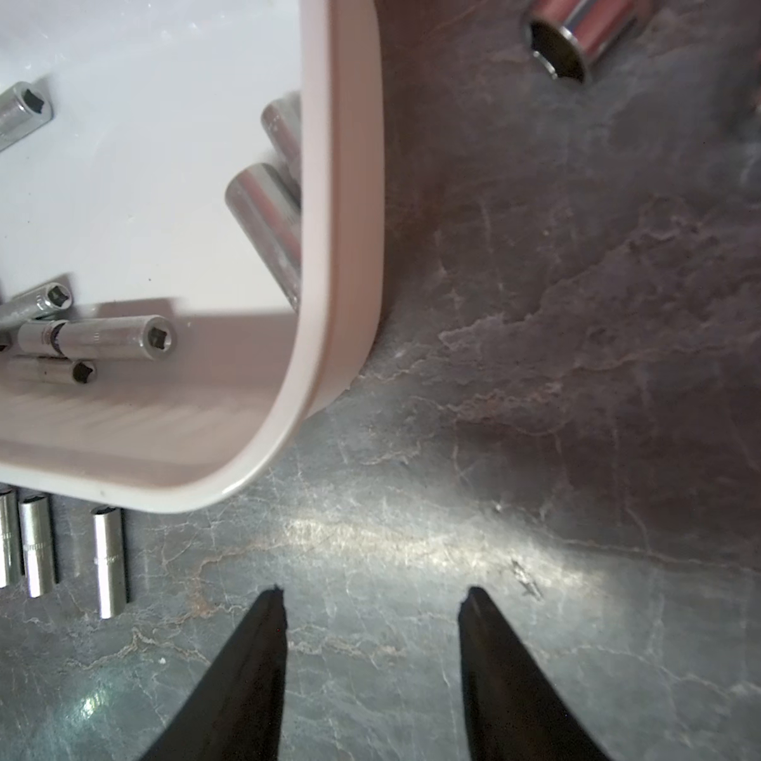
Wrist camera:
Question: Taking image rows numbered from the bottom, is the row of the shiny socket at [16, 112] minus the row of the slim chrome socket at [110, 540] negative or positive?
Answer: Positive

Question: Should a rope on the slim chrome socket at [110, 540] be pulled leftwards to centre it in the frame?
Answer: No

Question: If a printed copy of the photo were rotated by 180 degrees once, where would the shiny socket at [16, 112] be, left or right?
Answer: Right

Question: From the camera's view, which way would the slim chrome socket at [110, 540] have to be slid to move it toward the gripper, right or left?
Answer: Right

